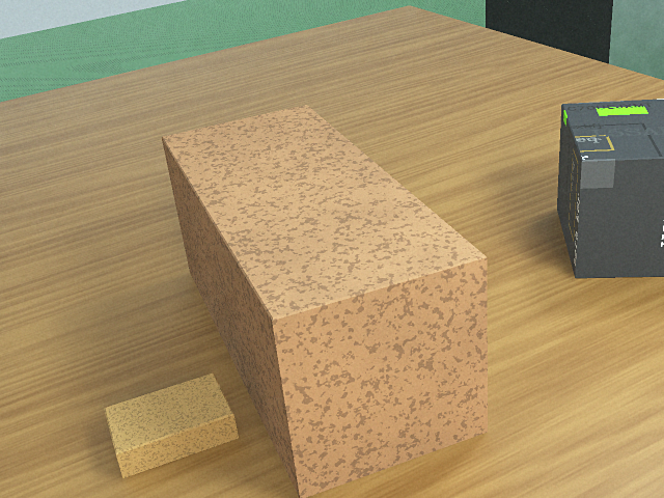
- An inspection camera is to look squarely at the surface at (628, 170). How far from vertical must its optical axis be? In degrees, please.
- approx. 90 deg
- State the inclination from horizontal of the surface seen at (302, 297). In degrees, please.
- approx. 0 deg
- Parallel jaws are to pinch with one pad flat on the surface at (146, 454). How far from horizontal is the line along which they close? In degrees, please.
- approx. 0 deg
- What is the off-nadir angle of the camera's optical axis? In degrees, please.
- approx. 61 deg
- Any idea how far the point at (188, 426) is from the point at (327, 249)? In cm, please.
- approx. 12.2cm
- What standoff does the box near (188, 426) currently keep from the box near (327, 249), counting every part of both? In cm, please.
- approx. 1.5cm
